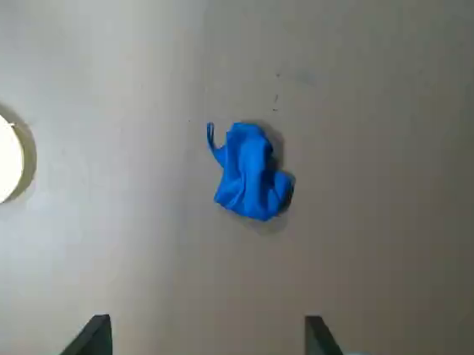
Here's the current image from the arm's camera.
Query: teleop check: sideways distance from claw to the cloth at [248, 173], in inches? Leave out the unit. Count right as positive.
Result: 1.6
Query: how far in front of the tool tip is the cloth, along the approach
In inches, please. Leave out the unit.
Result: 14.7
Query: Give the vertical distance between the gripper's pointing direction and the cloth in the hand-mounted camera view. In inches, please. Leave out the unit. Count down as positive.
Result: -2.4
